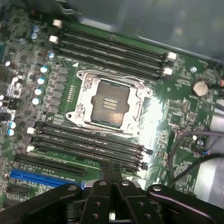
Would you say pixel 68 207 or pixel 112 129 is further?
pixel 112 129

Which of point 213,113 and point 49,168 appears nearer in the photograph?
point 49,168

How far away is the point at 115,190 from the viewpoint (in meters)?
0.112

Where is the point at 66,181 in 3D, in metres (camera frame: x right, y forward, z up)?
(-0.060, 0.239, -0.092)

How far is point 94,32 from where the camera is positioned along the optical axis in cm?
24.2

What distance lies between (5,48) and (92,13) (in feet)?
0.393

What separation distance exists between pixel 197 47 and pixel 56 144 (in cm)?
21.8

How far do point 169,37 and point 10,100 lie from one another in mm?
210

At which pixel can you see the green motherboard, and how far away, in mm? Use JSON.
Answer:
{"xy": [71, 117], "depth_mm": 239}

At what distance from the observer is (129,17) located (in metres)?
0.206

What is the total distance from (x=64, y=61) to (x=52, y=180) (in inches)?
6.11

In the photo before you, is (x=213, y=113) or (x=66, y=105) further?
(x=213, y=113)

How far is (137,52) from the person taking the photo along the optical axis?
0.248 m

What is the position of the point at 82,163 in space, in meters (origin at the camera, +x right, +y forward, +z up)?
(-0.039, 0.241, -0.068)

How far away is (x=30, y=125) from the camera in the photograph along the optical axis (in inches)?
9.18

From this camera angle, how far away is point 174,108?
25.5 cm

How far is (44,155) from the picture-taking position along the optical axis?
236mm

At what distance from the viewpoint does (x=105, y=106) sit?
0.794 feet
